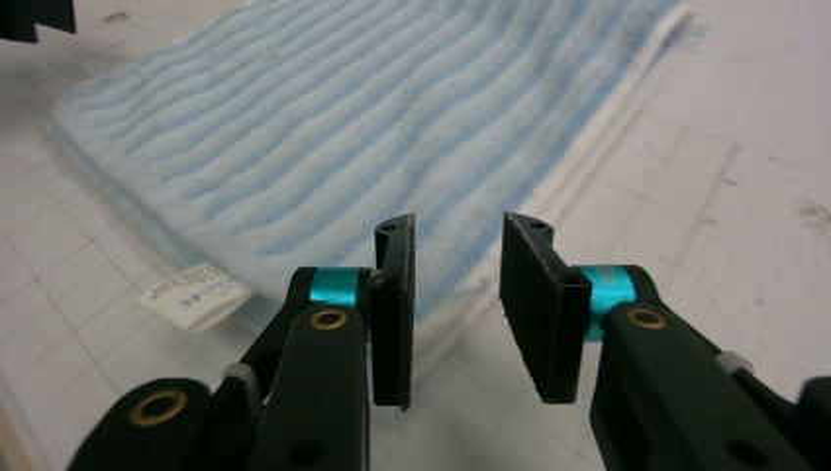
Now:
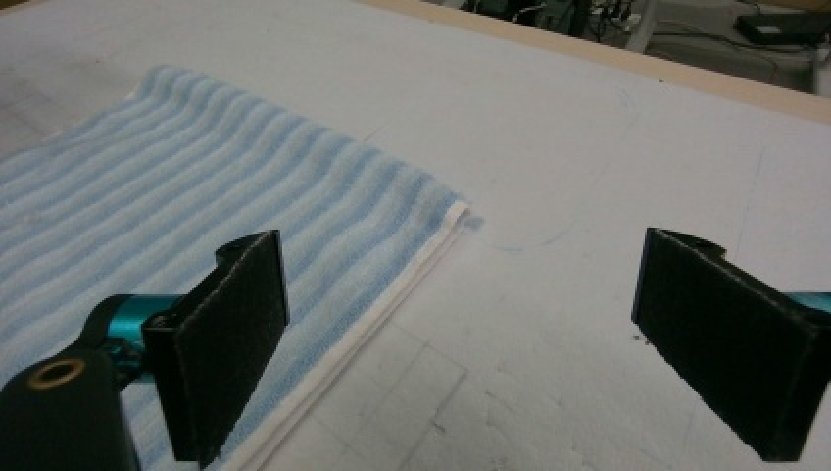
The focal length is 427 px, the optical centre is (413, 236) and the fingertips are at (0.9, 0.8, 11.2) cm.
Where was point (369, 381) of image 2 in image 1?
[642, 154]
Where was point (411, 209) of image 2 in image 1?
[615, 28]
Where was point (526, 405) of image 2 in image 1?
[814, 163]
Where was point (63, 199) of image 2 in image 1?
[289, 42]
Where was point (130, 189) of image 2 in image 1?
[346, 32]
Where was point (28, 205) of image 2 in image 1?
[261, 48]
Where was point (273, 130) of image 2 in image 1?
out of view
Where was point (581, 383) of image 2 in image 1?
out of view
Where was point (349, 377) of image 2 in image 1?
[621, 152]
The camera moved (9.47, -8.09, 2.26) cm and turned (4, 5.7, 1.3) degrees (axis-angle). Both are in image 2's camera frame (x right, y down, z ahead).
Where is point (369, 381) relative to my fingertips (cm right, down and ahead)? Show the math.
Match in image 1: (642, 154)
Lens distortion: small
With the camera's turn undone = (642, 154) rotated by (-4, -5.7, -1.3) degrees = (586, 183)
Disparity in x = 586 − 369 = 217 px
Pixels from centre = 586 − 413 = 173 px
Depth = (focal length × move right − pixels from centre × move ahead) / disparity = (427 × 9.47 − 173 × 2.26) / 217 = (4043.69 − 390.98) / 217 = 3652.71 / 217 = 16.8 cm
Right of the camera = (x − centre x) × depth / focal length = (369 − 413) × 16.8 / 427 = -1.7 cm
Down from the camera = (y − centre y) × depth / focal length = (381 − 236) × 16.8 / 427 = 5.7 cm
Offset = (right, down, depth) − fingertips = (-1.7, 5.7, 16.8) − (0.9, 0.8, 11.2) = (-2.6, 4.9, 5.6) cm
Between the fingers? no
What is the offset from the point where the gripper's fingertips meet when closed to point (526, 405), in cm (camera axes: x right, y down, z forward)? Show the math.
Match in image 1: (814, 163)
Lens distortion: small
With the camera's turn undone = (814, 163) rotated by (-4, -5.7, -1.3) degrees = (736, 190)
Disparity in y = 190 − 405 = -215 px
Pixels from centre = 190 − 236 = -46 px
Depth = (focal length × move down − pixels from centre × move ahead) / disparity = (427 × (-8.09) − (-46) × 2.26) / (-215) = (-3454.43 − (-103.96)) / (-215) = -3350.47 / (-215) = 15.6 cm
Right of the camera = (x − centre x) × depth / focal length = (526 − 413) × 15.6 / 427 = 4.1 cm
Down from the camera = (y − centre y) × depth / focal length = (405 − 236) × 15.6 / 427 = 6.2 cm
Offset = (right, down, depth) − fingertips = (4.1, 6.2, 15.6) − (0.9, 0.8, 11.2) = (3.2, 5.4, 4.4) cm
Between the fingers? no
